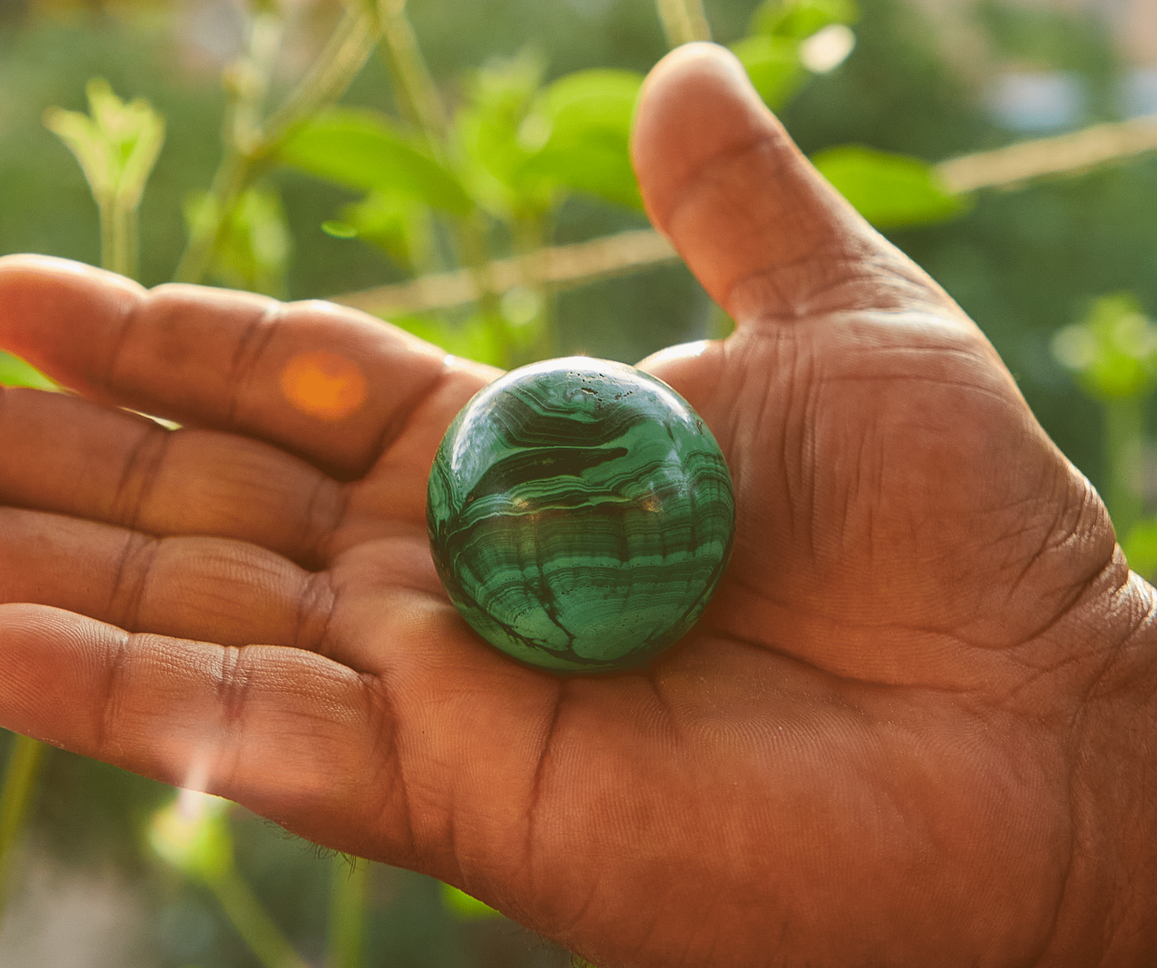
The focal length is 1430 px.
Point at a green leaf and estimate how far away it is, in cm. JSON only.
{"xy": [371, 159], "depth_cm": 27.2}
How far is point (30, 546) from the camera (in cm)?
26.0
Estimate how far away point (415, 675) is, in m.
0.247
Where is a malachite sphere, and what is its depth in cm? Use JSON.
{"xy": [579, 514], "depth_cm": 23.7}
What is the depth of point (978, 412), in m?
0.267
